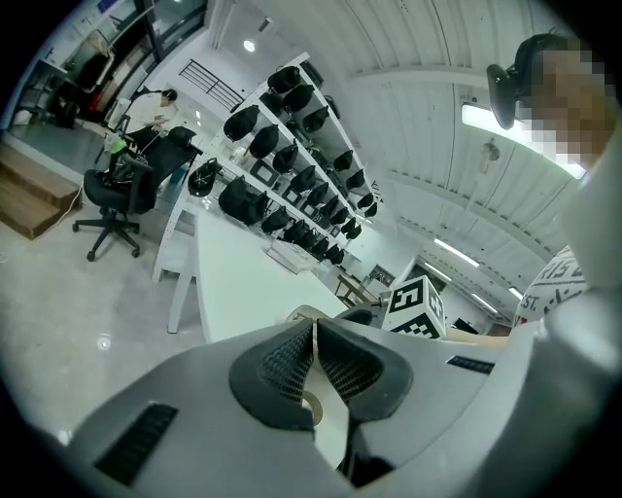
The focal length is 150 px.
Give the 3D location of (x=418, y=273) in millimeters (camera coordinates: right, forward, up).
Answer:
(3518, 4201, -919)

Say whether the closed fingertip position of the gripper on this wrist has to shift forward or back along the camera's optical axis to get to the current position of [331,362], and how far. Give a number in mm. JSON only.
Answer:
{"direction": "back", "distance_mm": 26}

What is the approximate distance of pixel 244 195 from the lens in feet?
2.873

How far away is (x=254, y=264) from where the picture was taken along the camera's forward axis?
475mm

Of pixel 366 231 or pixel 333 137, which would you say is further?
pixel 366 231

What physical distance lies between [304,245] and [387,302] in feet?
4.313

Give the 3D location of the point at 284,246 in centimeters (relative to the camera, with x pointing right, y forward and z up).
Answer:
(-12.4, 64.4, -0.2)

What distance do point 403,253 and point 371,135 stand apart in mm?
3399

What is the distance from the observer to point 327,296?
0.644 m

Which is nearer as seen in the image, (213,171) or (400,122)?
(213,171)

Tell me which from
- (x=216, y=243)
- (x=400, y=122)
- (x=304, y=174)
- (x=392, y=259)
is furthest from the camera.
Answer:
(x=392, y=259)

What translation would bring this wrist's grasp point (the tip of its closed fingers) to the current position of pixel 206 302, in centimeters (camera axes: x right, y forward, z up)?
(-19.4, 10.6, -4.7)

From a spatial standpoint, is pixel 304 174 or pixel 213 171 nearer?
pixel 213 171

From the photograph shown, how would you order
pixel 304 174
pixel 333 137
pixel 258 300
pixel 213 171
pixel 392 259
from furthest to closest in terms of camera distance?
pixel 392 259 → pixel 333 137 → pixel 304 174 → pixel 213 171 → pixel 258 300

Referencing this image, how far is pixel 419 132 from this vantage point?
1.433 metres

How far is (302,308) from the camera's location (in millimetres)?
316

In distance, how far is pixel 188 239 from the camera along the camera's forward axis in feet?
4.107

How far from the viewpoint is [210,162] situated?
68.5 cm

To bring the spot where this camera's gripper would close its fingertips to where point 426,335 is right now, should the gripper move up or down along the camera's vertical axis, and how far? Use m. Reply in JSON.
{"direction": "down", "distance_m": 0.056}

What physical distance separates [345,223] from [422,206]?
241.0 centimetres

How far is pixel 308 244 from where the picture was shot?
58.89 inches

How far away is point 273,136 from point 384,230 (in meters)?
4.396

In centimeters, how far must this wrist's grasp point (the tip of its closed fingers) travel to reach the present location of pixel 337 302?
59.2

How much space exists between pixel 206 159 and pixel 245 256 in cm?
69.1

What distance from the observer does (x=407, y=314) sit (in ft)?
0.504

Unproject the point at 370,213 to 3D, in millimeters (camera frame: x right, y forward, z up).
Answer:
(837, 1988, 467)

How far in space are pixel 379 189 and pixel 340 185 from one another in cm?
179.0
